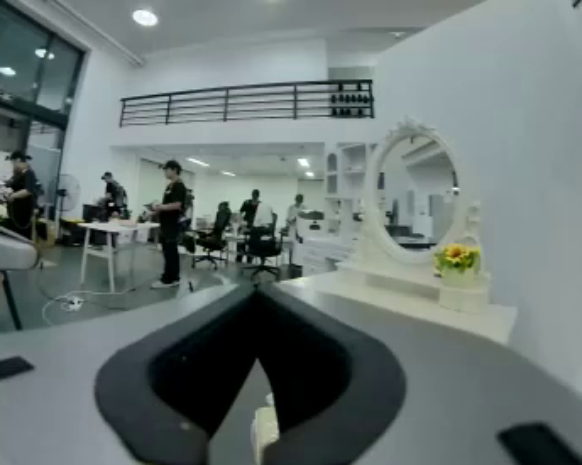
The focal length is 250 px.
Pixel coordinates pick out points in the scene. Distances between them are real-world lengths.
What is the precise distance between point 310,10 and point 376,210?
5021 millimetres

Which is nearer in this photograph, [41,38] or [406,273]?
[406,273]

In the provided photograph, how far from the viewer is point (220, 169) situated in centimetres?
620.2

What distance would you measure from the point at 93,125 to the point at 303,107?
191.10 inches

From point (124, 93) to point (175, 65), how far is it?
166.0cm

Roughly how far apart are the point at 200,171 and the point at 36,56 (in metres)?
4.823

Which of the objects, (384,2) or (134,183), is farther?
(134,183)

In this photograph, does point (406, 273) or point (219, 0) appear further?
point (219, 0)

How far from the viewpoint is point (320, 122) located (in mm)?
4492

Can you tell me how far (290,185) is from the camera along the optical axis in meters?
6.050

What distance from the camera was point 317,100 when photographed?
4.524 meters

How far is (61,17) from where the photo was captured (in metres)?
2.726

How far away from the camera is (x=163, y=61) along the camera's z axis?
495.9 cm

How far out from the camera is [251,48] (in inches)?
182.79

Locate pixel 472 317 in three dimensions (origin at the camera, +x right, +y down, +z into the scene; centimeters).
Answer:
(66.9, 34.2, 89.1)

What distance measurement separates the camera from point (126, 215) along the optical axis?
4.000m

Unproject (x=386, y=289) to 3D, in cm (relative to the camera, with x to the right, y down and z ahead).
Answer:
(45.3, 28.3, 124.4)

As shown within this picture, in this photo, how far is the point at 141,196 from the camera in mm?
5590

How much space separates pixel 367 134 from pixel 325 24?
247.7 centimetres

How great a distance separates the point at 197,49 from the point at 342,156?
4.764m

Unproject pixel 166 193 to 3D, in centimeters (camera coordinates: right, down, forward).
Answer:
(-165.2, -46.4, 314.5)
